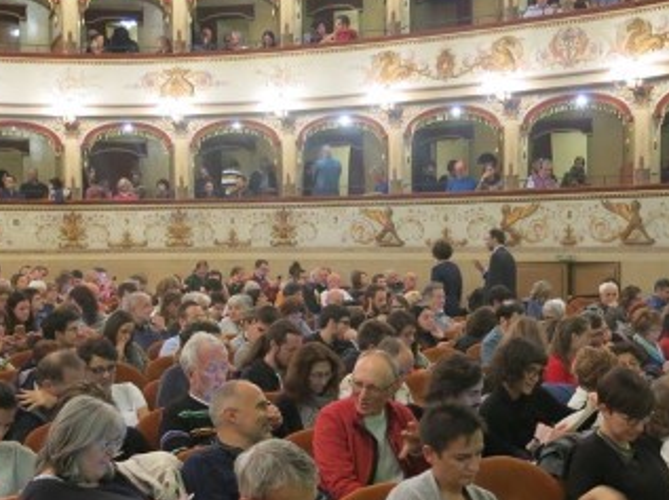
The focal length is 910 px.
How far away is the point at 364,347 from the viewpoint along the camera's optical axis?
5735mm

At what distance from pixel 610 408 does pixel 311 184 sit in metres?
17.3

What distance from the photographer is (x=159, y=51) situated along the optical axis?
20650mm

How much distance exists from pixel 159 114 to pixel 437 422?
1830 cm

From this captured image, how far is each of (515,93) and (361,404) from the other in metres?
14.1

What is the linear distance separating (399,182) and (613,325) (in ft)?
35.4

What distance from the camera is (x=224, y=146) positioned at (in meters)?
23.5

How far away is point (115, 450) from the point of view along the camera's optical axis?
3.14 metres

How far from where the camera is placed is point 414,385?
5562 mm

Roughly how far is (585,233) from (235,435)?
42.0ft

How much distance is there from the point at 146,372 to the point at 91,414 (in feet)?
12.2

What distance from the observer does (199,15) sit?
2355 centimetres

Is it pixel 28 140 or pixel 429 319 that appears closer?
pixel 429 319

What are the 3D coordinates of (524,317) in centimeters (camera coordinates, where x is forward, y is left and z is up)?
(577, -121, -43)

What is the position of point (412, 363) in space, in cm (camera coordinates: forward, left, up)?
(612, -53, -77)

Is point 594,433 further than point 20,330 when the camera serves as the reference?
No

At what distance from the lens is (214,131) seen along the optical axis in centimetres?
2048

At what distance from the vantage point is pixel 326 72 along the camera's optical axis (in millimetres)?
19179

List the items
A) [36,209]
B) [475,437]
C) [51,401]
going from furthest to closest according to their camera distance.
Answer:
[36,209]
[51,401]
[475,437]

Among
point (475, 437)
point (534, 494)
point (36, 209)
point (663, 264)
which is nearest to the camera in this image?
point (475, 437)

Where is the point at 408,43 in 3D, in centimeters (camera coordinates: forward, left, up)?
(1823, -146, 405)

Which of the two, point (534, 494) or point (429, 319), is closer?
point (534, 494)

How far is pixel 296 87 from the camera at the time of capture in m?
19.4
